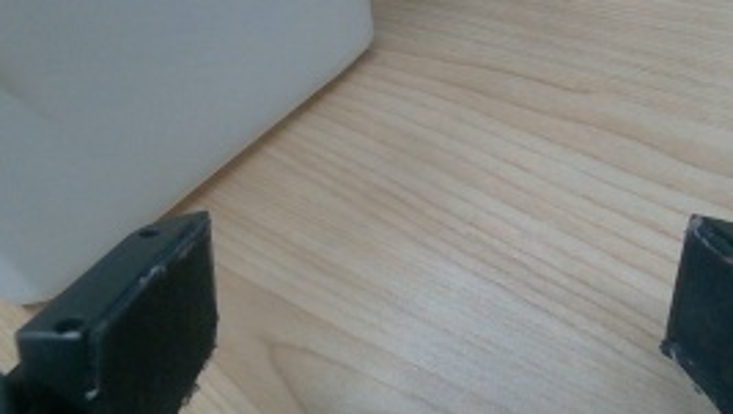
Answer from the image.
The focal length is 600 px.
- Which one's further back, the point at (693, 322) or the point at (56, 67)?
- The point at (56, 67), by depth.
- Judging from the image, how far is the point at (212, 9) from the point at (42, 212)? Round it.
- Approximately 7 centimetres.
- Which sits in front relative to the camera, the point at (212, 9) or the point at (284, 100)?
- That would be the point at (212, 9).
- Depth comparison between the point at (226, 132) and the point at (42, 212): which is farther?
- The point at (226, 132) is the farther one.
